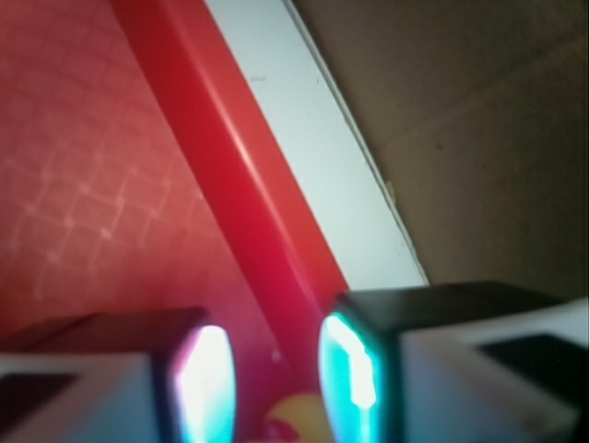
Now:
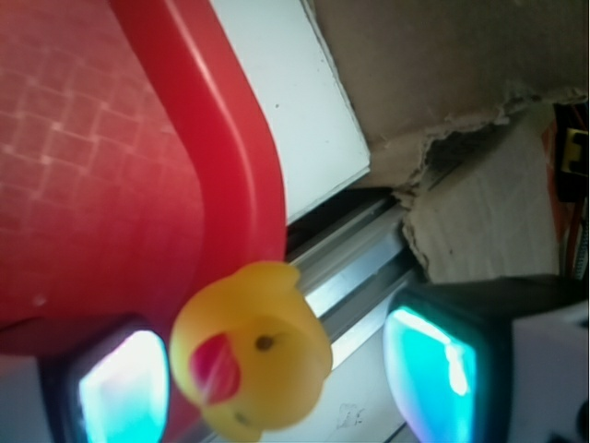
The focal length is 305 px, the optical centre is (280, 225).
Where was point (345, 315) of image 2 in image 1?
out of view
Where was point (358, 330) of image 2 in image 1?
out of view
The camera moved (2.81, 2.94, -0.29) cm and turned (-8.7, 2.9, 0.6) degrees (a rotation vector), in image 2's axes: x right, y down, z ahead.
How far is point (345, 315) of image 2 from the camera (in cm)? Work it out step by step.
Match in image 1: out of view, so can't triangulate
Estimated depth ≈ 9.6 cm
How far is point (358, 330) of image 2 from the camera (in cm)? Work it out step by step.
Match in image 1: out of view, so can't triangulate
Estimated depth ≈ 9.7 cm
